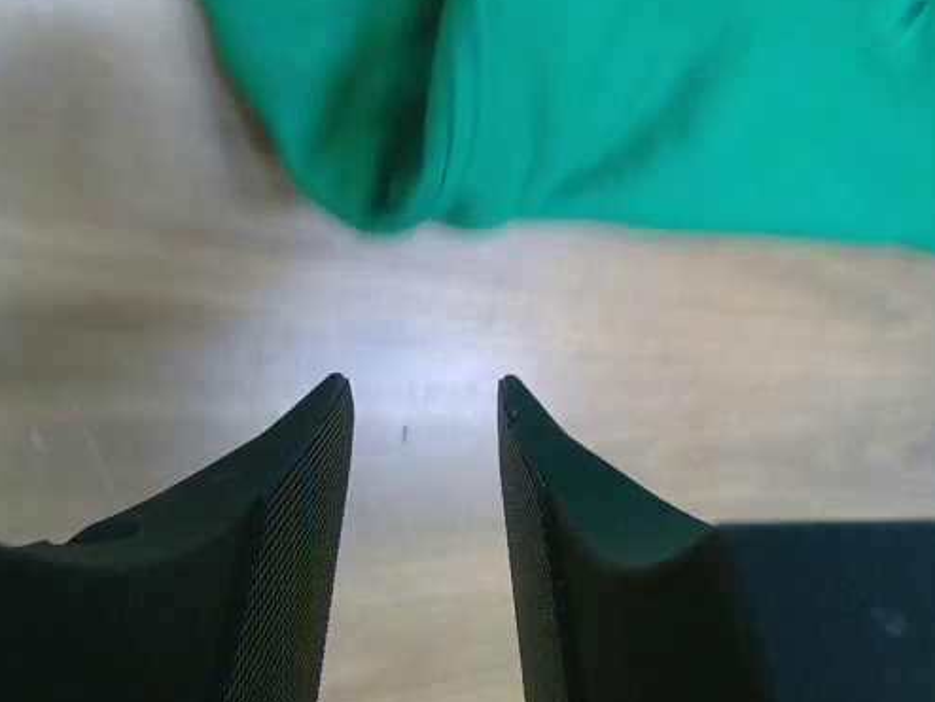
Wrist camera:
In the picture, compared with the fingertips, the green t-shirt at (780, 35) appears higher.
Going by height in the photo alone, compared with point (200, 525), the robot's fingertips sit higher.
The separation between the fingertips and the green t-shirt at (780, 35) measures 172mm.
